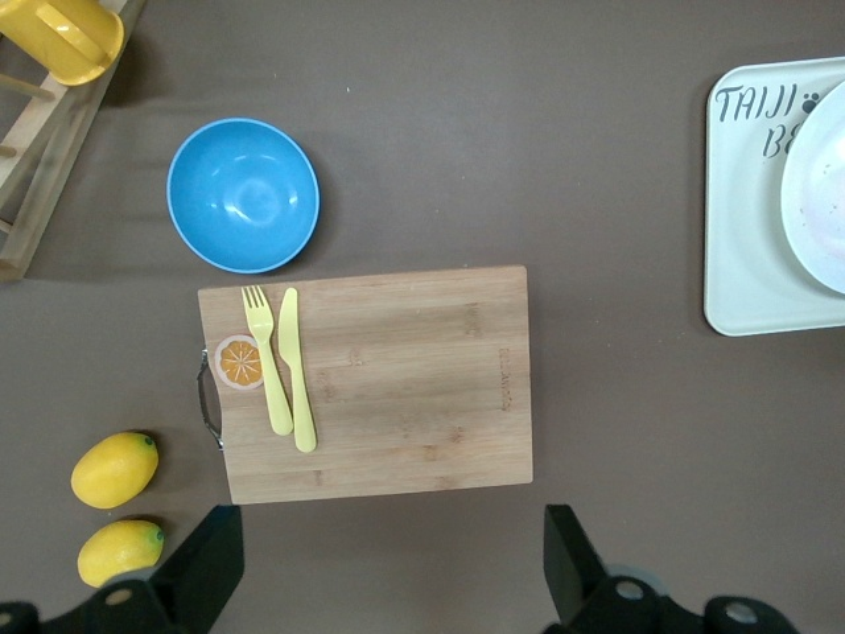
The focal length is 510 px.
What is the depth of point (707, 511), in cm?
58.1
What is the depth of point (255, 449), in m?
0.54
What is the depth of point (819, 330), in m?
0.54
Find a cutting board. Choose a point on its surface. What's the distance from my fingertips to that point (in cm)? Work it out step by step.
Where the fingertips would meet: pixel (394, 516), depth ≈ 16.4 cm
Cutting board: pixel (383, 383), depth ≈ 52.9 cm
Forward = object depth − fingertip depth = 52.9 − 16.4 = 36.5 cm
Right of the fingertips ≈ -3.4 cm
Down from the fingertips ≈ 0.1 cm
Straight-line distance = √(forward² + right² + down²) = √(36.5² + (-3.4)² + 0.1²) = 36.7 cm
